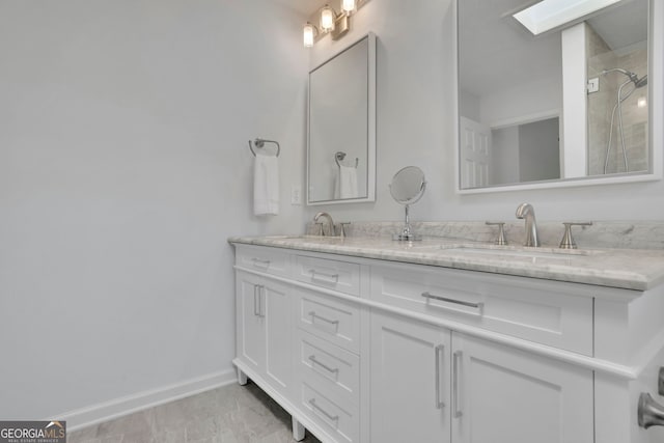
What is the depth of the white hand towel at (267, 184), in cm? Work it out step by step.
Edges: (266, 154), (266, 214)
Real size ≈ 37.1 cm
Size in pixels = 214 − 154 = 60 px
Focal length ≈ 340 px
Depth = focal length × real size ÷ size in pixels = 340 × 37.1 ÷ 60 = 210.2 cm
